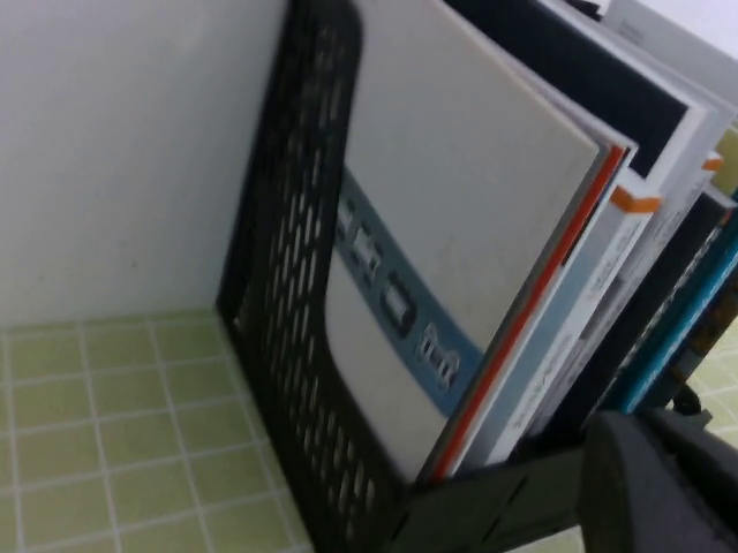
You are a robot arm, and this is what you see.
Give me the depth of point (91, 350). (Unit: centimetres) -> Roughly 52.3 centimetres from the viewpoint.
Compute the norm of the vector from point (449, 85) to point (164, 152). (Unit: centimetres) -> approx 24.6 centimetres
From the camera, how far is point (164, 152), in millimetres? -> Point (164, 152) sits about 486 millimetres away.
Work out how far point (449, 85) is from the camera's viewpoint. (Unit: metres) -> About 0.316 metres from the camera.
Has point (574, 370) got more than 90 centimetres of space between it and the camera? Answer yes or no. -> no
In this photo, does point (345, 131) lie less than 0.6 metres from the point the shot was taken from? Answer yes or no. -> yes
